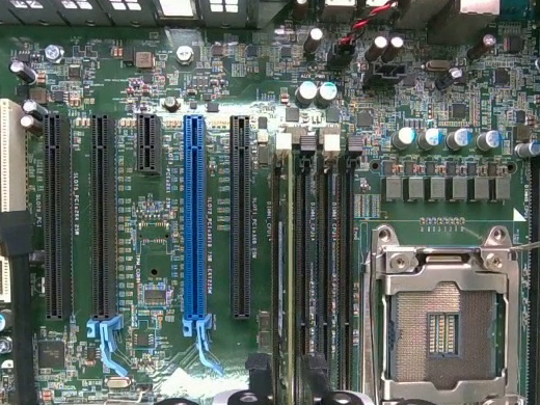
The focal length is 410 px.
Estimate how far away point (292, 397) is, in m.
0.184
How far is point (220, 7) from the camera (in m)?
0.170
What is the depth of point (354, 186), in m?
0.192
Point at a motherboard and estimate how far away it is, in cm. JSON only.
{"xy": [237, 195], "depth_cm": 18.6}
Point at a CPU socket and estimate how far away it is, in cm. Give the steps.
Position in the image: (442, 331)
Opposite edges: (367, 327), (518, 327)
Size in pixels = 518 − 367 = 151 px
Real size ≈ 7.5 cm
Depth = focal length × real size ÷ size in pixels = 410 × 7.5 ÷ 151 = 20.4 cm
